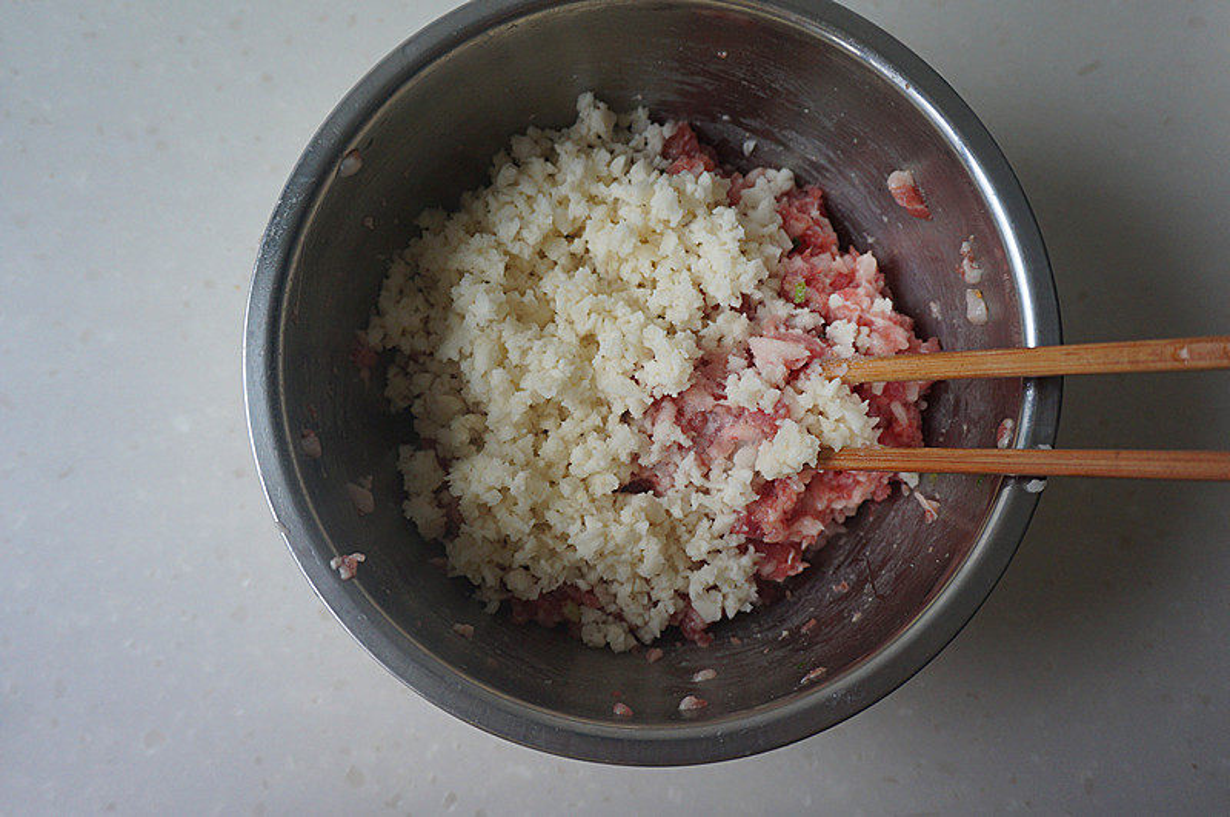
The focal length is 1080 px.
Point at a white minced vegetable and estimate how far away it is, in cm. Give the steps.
Pixel: (588, 366)
Endpoints: (578, 103), (615, 648)
Size in pixels = sqrt((615 - 578)^2 + (648 - 103)^2) = 546 px
Actual size: about 15.0 cm
Distance = focal length * actual size / size in pixels = 1080 * 15.0 / 546 = 29.7 cm
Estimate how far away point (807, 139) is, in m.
0.311
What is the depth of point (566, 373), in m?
0.288
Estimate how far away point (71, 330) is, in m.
0.331
